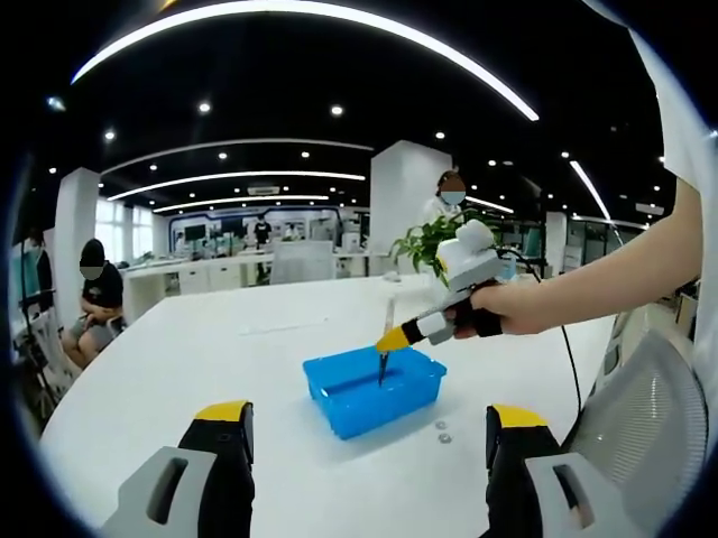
Please compare pixel (368,388) and pixel (283,470) and say which is nearer to the camera. -> Between pixel (368,388) and pixel (283,470), the one that comes first in depth is pixel (283,470).
Say whether pixel (478,237) is located less than 0.3 m from the camera that shot this. Reply YES or NO. -> YES
What's the camera depth reading for pixel (213,230) in meters? -> The photo places pixel (213,230) at a depth of 4.22 m.
